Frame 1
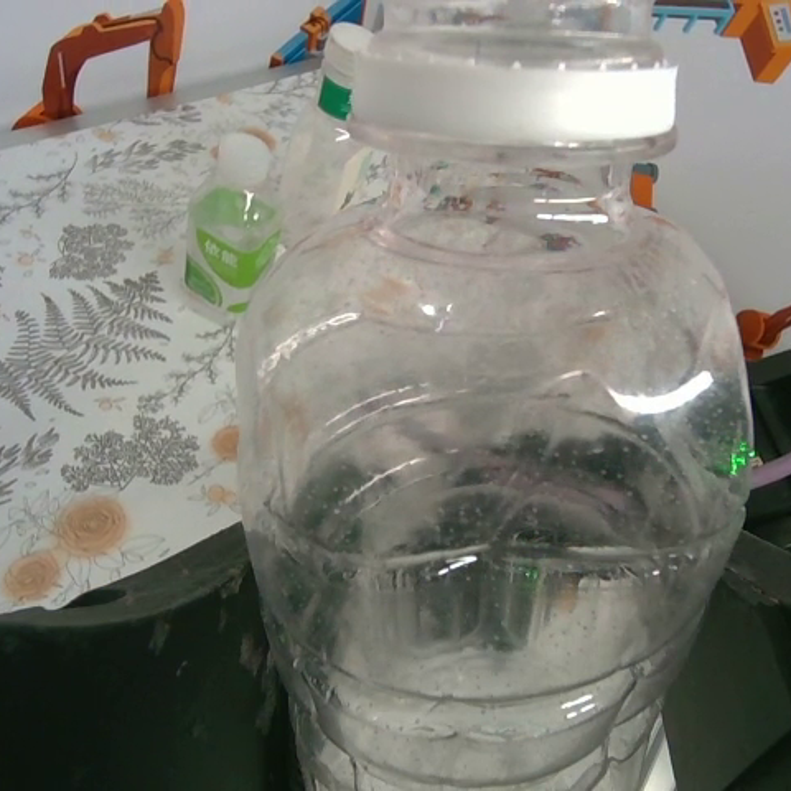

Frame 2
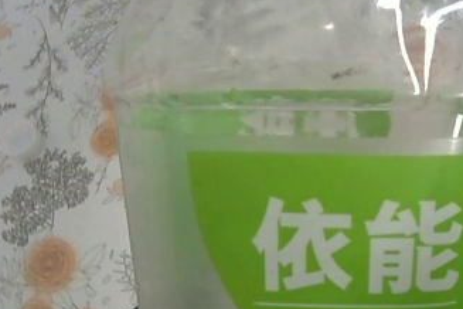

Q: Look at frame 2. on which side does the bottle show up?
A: right
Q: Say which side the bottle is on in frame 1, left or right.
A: left
